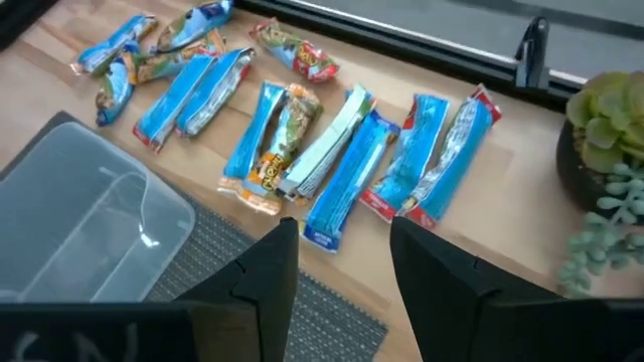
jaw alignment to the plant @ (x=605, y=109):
right by 16.6 cm, up by 2.5 cm
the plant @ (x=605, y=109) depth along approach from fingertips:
10.8 cm
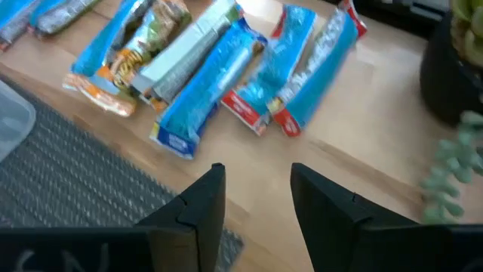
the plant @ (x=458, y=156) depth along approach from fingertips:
3.9 cm
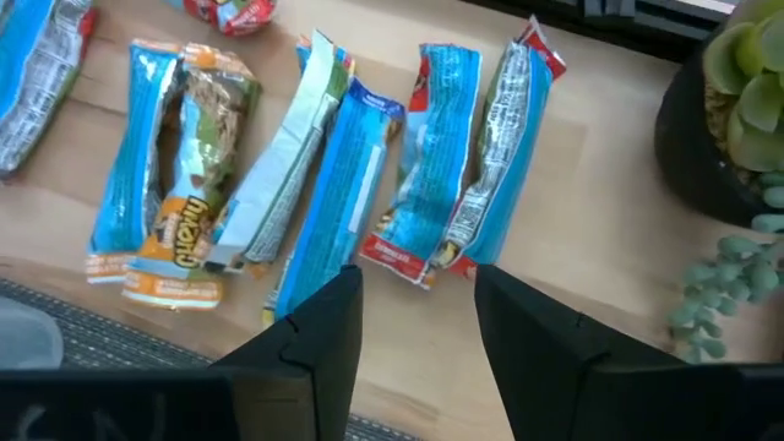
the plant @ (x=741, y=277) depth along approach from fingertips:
4.7 cm
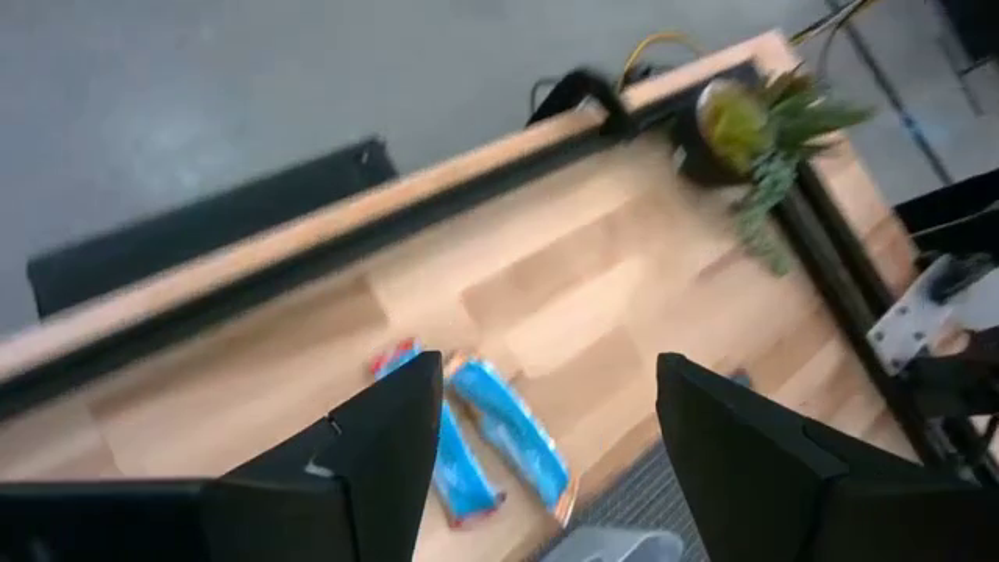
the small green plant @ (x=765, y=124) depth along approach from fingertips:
35.3 cm
